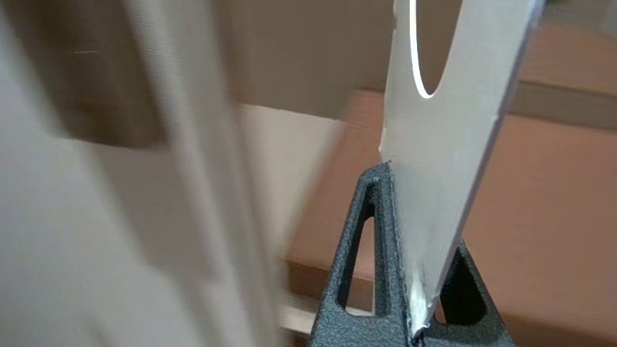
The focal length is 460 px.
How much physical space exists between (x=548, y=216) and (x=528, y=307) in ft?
0.571

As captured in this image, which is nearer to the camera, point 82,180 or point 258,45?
point 82,180

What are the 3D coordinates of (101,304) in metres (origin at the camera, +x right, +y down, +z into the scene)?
(-0.239, 0.153, 0.546)

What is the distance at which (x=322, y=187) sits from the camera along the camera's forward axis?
755 millimetres

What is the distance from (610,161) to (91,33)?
0.826 meters

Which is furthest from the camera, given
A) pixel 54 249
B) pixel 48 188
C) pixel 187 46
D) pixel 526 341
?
pixel 526 341

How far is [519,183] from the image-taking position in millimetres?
733

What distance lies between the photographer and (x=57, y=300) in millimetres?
576

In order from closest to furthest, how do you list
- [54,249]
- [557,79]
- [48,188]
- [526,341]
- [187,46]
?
[187,46] < [48,188] < [54,249] < [526,341] < [557,79]

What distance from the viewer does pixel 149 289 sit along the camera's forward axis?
0.484 metres

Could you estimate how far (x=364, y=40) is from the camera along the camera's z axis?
89.2 centimetres

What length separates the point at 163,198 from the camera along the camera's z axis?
0.368 m

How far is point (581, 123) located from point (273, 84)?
2.092 feet

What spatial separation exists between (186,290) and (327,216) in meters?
0.287

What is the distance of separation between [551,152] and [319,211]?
432 mm

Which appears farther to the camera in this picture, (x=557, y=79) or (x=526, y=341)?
(x=557, y=79)

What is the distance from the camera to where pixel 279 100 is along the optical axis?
107.0cm

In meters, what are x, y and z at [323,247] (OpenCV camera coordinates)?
(0.022, 0.108, 0.661)

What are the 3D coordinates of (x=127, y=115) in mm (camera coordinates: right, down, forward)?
(-107, -34, 287)

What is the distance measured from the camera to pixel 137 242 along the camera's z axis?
0.427 m

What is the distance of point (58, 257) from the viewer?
49.5 cm

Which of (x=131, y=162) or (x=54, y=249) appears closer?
(x=131, y=162)

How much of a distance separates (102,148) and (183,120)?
3.71 inches
